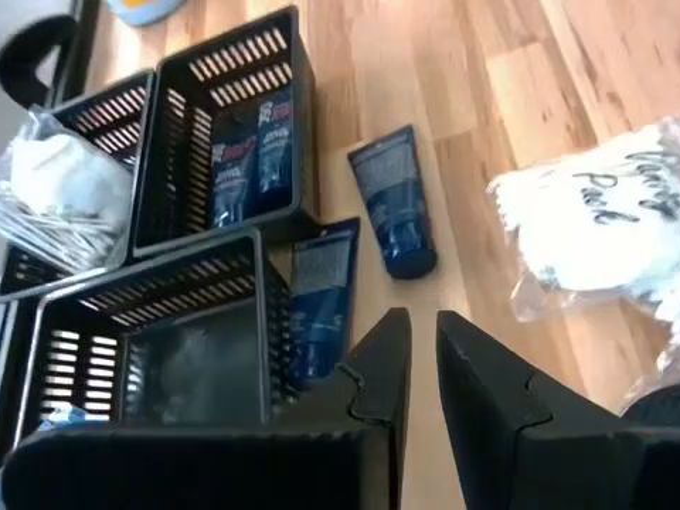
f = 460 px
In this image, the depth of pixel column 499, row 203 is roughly 243mm.
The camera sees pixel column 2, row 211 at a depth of 329mm.
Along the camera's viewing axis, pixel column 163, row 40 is 454mm out.
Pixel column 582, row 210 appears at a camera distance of 207mm.
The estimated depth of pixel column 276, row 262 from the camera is 281mm.
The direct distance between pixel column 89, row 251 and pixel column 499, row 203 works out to 288mm.
